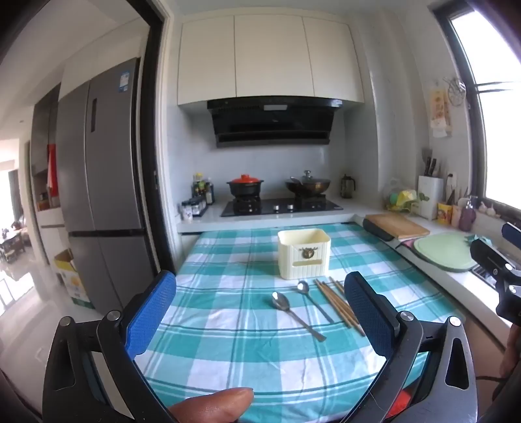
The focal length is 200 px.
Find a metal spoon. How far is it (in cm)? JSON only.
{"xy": [279, 298], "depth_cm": 49.5}
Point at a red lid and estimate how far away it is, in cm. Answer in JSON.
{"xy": [245, 178], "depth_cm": 129.0}
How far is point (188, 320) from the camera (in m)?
0.439
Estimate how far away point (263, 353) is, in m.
0.343
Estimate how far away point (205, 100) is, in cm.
107.3
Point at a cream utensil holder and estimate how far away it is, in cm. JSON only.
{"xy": [304, 250], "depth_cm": 58.3}
